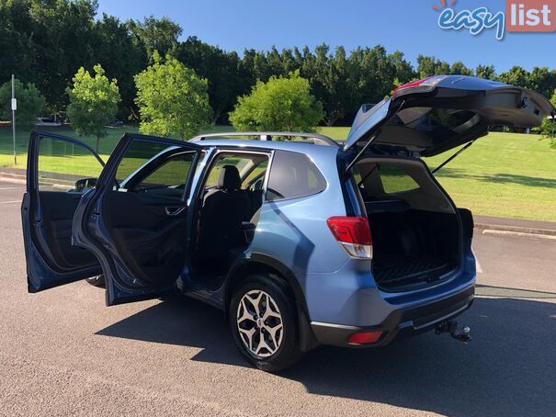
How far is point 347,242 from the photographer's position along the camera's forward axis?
2955 mm

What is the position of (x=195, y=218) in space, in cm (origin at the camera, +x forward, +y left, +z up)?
(408, 74, -9)

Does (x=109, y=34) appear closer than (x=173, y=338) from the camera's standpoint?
No

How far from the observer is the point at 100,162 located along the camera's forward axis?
4.33 meters

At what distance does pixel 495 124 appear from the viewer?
3.68m

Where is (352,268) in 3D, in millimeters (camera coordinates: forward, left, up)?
(2926, -478, -386)

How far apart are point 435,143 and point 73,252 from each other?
3.35 metres

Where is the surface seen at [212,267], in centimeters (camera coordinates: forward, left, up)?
(435, 62, -56)

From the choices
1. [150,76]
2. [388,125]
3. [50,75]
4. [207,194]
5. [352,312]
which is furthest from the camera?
[50,75]

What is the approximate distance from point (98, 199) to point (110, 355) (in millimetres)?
1227

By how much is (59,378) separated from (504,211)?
12.4 m

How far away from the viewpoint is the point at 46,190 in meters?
4.07

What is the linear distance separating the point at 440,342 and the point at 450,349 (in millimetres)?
157

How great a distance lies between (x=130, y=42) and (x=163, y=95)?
4541cm

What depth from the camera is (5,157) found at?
24.5m

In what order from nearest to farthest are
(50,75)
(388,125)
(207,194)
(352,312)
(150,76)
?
1. (352,312)
2. (388,125)
3. (207,194)
4. (150,76)
5. (50,75)

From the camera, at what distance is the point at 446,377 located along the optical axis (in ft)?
11.3

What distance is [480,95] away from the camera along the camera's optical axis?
275cm

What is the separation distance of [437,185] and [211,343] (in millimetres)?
2385

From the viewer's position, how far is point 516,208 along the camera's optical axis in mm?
13720

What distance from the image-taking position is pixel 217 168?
4504 mm

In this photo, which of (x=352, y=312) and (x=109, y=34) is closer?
(x=352, y=312)
